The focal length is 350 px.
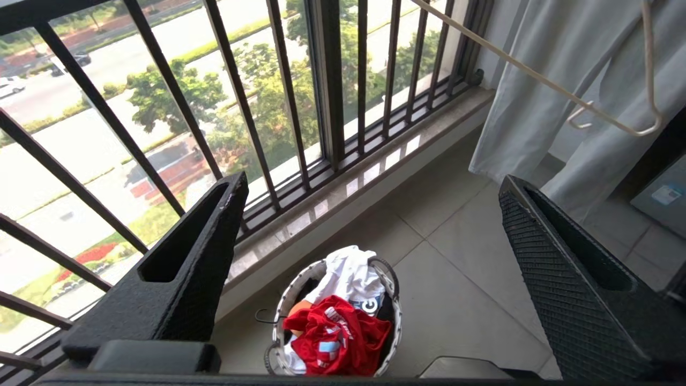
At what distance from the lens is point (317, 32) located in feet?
2.882

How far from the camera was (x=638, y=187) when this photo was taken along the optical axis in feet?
4.939

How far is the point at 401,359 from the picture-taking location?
48.80 inches

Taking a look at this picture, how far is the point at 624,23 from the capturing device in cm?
65.0

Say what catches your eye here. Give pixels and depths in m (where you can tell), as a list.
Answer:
- red garment [337, 338]: 0.871 m
- round white laundry basket [395, 313]
- white garment [348, 273]: 1.046 m

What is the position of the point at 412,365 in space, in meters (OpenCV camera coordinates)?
(0.248, 0.601, 1.232)

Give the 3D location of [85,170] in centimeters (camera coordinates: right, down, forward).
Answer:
(-54.9, -5.7, 73.2)

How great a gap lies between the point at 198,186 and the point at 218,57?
0.360 meters

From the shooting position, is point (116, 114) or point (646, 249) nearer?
point (116, 114)

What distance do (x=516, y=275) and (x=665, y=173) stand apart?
709 mm

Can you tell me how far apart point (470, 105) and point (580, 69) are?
84.9 centimetres

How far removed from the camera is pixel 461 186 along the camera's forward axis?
165.2 cm

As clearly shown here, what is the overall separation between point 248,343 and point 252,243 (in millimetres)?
406

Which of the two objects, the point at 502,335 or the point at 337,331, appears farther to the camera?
the point at 502,335

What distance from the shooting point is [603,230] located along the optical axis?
1.522 metres

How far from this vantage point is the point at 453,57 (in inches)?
56.14

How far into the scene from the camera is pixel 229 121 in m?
0.894
